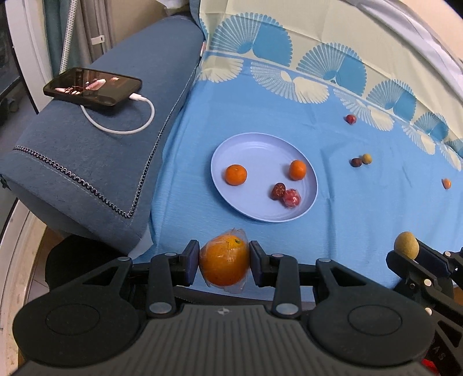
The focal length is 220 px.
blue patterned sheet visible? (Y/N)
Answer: Y
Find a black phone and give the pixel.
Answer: [93, 87]
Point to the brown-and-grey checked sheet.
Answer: Not in this picture
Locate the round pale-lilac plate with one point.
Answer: [252, 150]
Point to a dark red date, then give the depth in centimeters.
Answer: [278, 191], 35.8 centimetres
